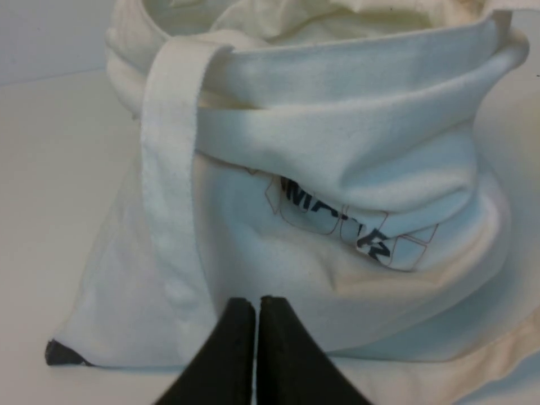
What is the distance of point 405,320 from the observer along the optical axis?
22.2cm

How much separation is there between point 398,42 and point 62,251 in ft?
0.843

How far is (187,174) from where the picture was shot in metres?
0.154

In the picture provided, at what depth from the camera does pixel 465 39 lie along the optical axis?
174 millimetres

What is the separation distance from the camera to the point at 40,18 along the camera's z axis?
1.573 ft

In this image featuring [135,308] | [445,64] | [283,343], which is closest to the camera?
[283,343]

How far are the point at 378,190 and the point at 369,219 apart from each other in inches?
0.63

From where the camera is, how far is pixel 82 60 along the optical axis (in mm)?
516

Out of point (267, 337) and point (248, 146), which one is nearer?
point (267, 337)

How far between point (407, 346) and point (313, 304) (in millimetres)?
80

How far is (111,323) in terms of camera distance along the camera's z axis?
245 mm

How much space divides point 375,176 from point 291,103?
0.133 feet

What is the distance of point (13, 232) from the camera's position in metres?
0.349

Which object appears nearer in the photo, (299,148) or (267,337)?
(267,337)

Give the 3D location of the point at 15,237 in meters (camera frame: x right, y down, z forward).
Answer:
(-0.176, 0.024, 0.344)

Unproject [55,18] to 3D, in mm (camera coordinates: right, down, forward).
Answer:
(-205, -177, 482)

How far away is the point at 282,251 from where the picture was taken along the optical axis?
0.660 feet

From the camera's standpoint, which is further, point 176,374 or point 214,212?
point 176,374

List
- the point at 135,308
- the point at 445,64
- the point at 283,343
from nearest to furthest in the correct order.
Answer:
the point at 283,343 → the point at 445,64 → the point at 135,308

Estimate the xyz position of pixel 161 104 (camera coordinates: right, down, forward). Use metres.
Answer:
(-0.033, -0.030, 0.154)

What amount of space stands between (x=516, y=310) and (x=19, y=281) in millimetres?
288

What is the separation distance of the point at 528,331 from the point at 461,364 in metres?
0.038

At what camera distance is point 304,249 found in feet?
0.672
